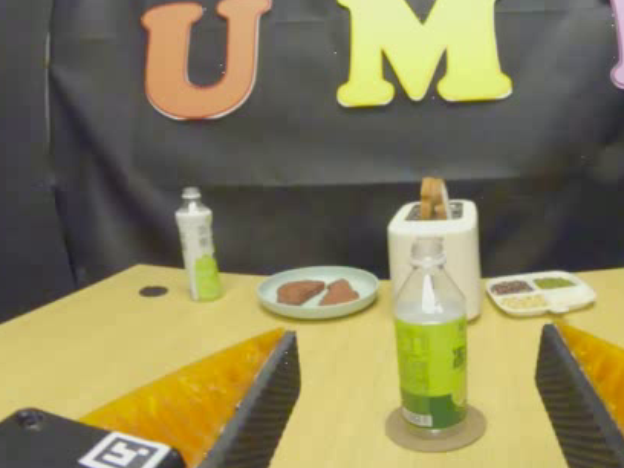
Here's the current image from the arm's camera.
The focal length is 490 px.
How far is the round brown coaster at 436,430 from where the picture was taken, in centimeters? Maybe 40.3cm.
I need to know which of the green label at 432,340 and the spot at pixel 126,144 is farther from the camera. The spot at pixel 126,144 is more distant.
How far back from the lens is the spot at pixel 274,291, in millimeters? The camera is 843mm from the spot at pixel 274,291.
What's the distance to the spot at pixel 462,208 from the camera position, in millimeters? It's 736mm away.
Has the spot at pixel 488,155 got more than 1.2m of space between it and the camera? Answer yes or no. No
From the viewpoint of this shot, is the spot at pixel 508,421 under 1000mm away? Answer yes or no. Yes
